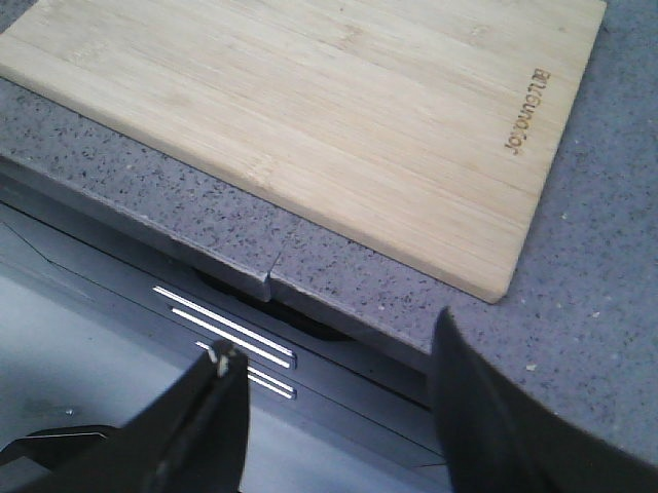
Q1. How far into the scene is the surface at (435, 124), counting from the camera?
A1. The range from the camera to the surface at (435, 124) is 0.297 m.

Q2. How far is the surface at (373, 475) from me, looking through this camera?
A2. The surface at (373, 475) appears at a camera distance of 1.067 m.

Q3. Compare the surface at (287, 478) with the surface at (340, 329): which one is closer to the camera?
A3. In this photo, of the surface at (287, 478) and the surface at (340, 329), the one closer to the camera is the surface at (340, 329).

